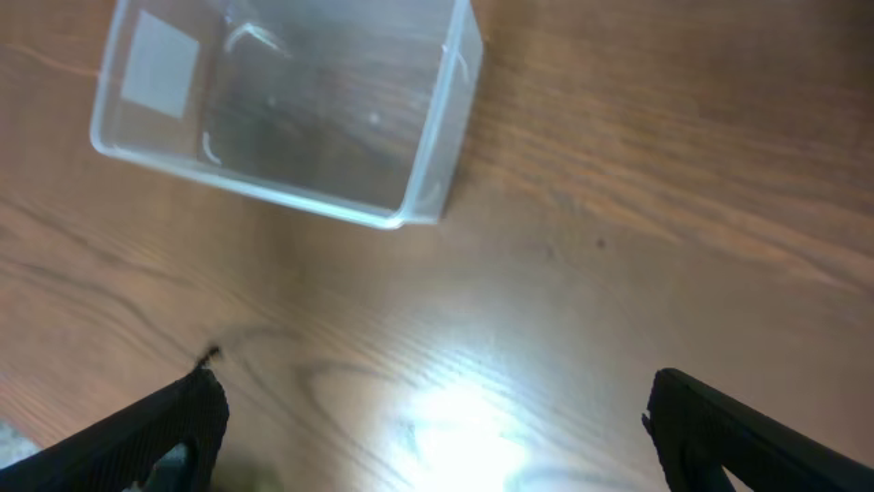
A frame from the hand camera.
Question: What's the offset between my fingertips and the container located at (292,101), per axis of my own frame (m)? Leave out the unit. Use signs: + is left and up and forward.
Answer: [+0.143, +0.017, +0.388]

